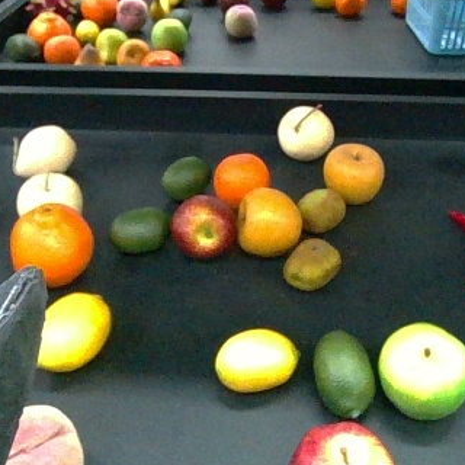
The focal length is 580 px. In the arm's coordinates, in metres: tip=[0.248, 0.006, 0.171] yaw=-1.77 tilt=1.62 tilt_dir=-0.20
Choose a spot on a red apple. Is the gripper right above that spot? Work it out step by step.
Red apple: pixel (342, 462)
Where the gripper would land: below the image
Gap right in the image ≈ 0.064 m
Gap up in the image ≈ 0.198 m
Image right, in the arm's axes = (cos(yaw), sin(yaw)) = (cos(-1.77), sin(-1.77)) = (-0.198, -0.980)
Image up, in the arm's axes = (-sin(yaw), cos(yaw)) = (0.980, -0.198)
Move = gap right × image right + gap up × image up = 0.064 × (-0.198, -0.980) + 0.198 × (0.980, -0.198) = (0.181, -0.102) m
New position = tip + move = (0.248, 0.006) + (0.181, -0.102) = (0.429, -0.096) m
Distance to move = √(0.181² + (-0.102)²) = 0.208 m
Lined up (within 0.02 m)? 0.208 ≥ 0.02, so no
